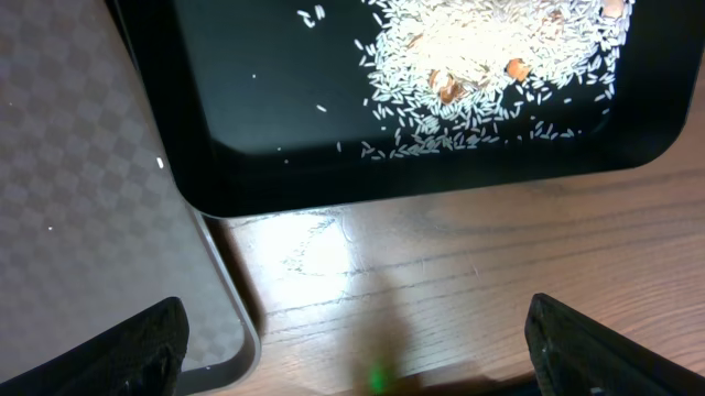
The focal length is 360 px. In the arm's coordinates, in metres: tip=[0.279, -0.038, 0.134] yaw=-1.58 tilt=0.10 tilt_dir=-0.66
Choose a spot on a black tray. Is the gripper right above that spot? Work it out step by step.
Black tray: at (231, 116)
Going straight down, the gripper lands at: (337, 184)
Offset right in the picture ~ -0.063 m
Offset up in the picture ~ 0.036 m
Picture right, in the arm's axes = (cos(yaw), sin(yaw)) = (cos(-1.58), sin(-1.58)) = (-0.009, -1.000)
Picture up, in the arm's axes = (-sin(yaw), cos(yaw)) = (1.000, -0.009)
Move = offset right * picture right + offset up * picture up = -0.063 * (-0.009, -1.000) + 0.036 * (1.000, -0.009) = (0.037, 0.063) m
New position = tip + move = (0.279, -0.038) + (0.037, 0.063) = (0.316, 0.025) m
Distance to move = sqrt(0.037**2 + 0.063**2) = 0.073 m
Lined up (within 0.02 m)? 0.073 >= 0.02, so no
